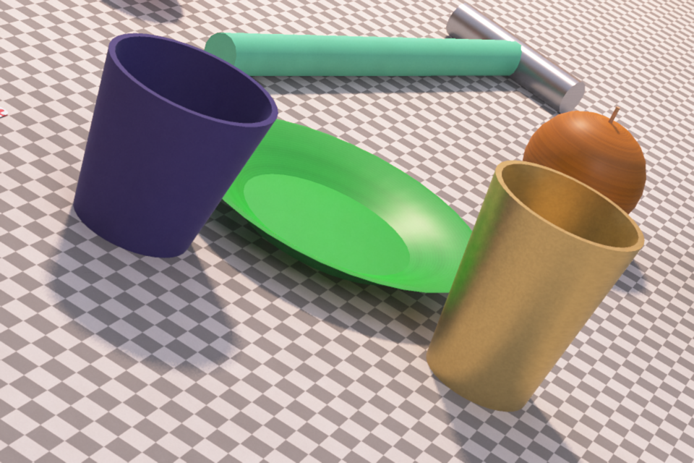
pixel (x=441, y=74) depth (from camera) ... 1.21 m.
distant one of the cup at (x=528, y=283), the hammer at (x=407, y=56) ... The hammer.
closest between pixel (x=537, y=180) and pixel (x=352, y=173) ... Pixel (x=537, y=180).
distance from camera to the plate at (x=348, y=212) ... 0.94 m.
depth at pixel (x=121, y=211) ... 0.80 m.
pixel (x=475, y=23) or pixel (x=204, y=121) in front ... Pixel (x=204, y=121).
